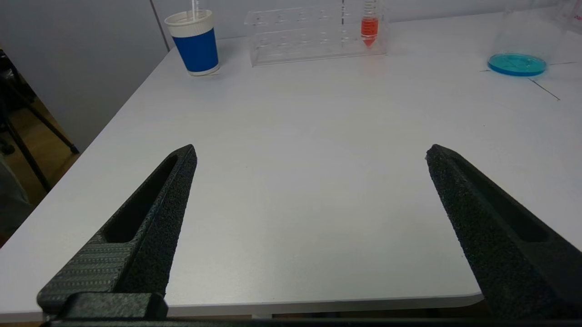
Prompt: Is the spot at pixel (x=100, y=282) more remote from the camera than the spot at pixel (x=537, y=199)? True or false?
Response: false

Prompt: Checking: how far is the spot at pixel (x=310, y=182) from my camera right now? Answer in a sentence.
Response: As far as I can tell, the spot at pixel (x=310, y=182) is 11.6 in from the camera.

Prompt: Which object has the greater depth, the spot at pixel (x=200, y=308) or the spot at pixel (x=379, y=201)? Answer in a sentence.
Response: Of the pair the spot at pixel (x=200, y=308) and the spot at pixel (x=379, y=201), the one farther out is the spot at pixel (x=379, y=201).

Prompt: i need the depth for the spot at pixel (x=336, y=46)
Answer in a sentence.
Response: The range from the camera to the spot at pixel (x=336, y=46) is 20.8 in.

